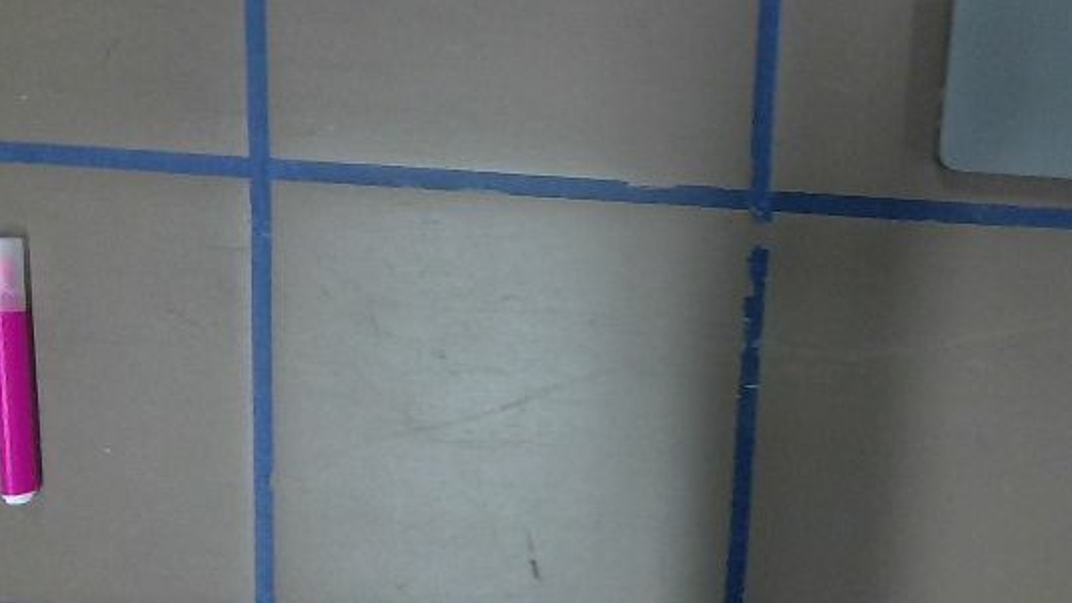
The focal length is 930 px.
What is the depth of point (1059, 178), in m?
0.436
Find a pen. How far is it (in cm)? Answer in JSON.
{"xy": [14, 368], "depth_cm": 45.6}
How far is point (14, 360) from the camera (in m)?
0.455
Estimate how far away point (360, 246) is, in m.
0.451
